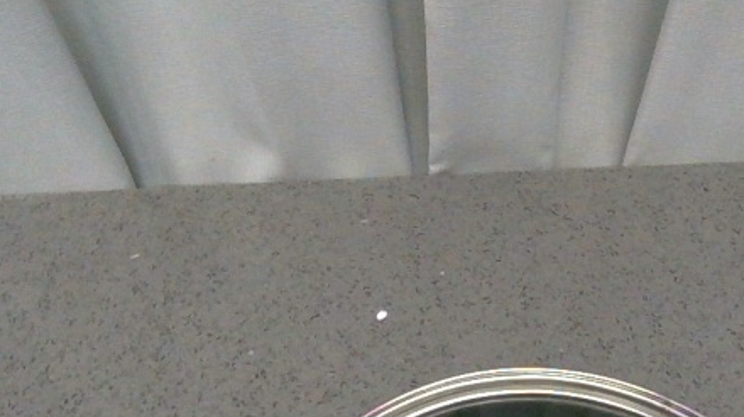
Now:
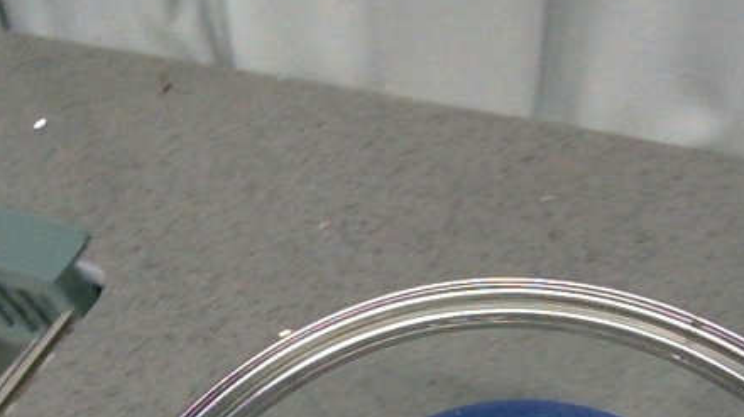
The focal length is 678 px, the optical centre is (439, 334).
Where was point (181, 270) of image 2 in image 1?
out of view
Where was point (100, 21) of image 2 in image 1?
out of view
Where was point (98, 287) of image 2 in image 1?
out of view
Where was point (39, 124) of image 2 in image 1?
out of view
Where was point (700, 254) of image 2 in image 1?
[261, 273]
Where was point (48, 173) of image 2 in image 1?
out of view
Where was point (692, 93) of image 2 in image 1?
[242, 138]
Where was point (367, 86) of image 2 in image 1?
out of view
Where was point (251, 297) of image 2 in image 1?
out of view
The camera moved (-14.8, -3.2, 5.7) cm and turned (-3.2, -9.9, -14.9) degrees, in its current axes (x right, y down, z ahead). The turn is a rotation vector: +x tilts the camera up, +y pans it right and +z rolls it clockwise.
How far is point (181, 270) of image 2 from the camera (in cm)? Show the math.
Same point in image 1: out of view, so can't triangulate
Estimated depth ≈ 33.1 cm
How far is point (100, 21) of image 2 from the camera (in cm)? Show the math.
Same point in image 1: out of view, so can't triangulate
Estimated depth ≈ 44.1 cm
